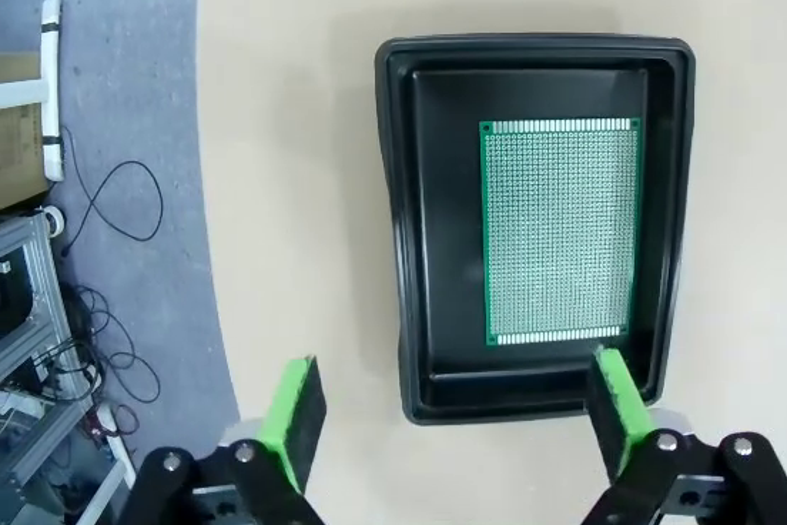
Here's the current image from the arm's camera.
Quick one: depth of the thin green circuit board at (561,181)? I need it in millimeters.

245 mm

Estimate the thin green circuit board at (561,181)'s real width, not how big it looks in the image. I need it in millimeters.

79 mm

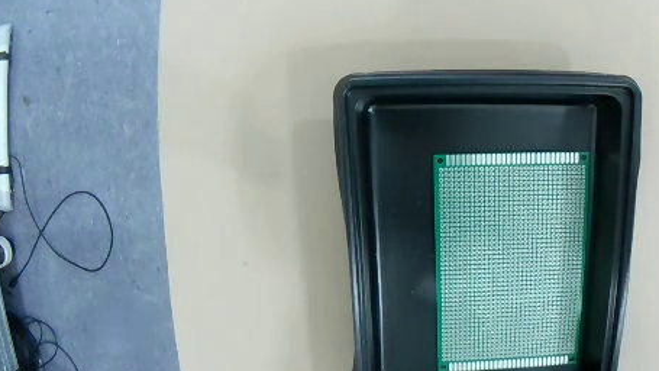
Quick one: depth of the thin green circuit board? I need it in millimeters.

257 mm

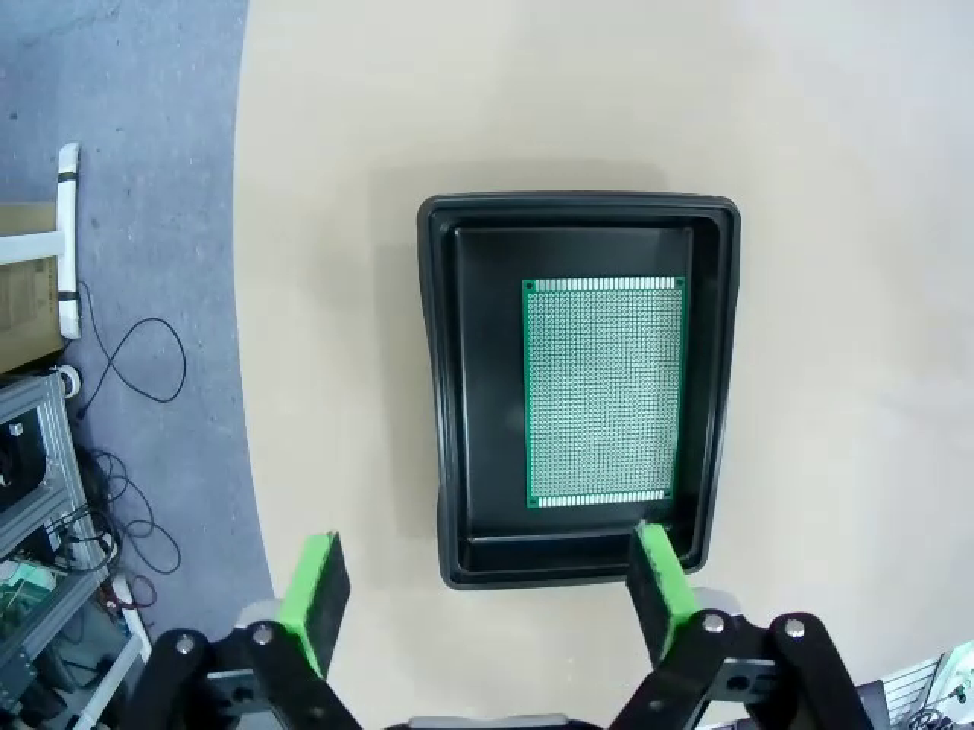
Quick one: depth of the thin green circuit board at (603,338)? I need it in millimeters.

257 mm

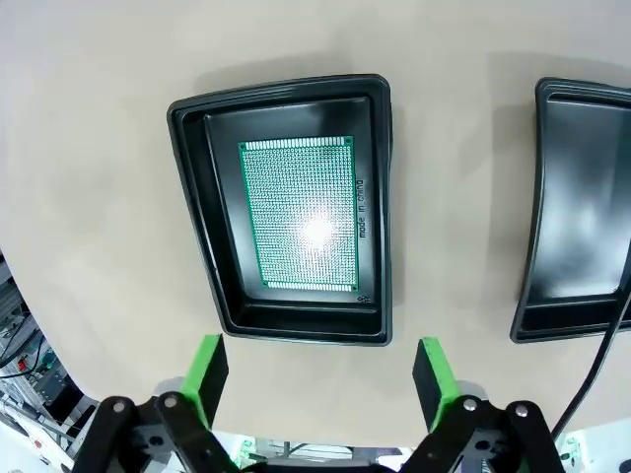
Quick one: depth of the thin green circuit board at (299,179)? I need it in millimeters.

240 mm

